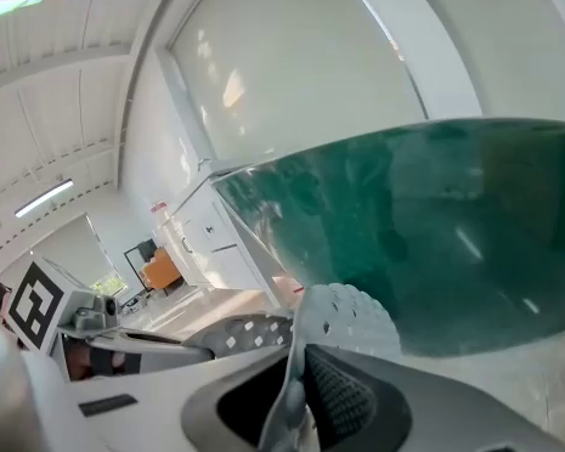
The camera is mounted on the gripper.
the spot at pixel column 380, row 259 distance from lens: 10.5 inches.
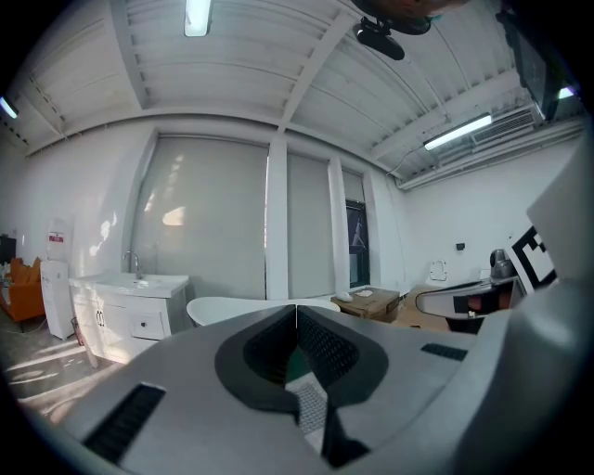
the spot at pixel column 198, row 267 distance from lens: 51.7 inches.
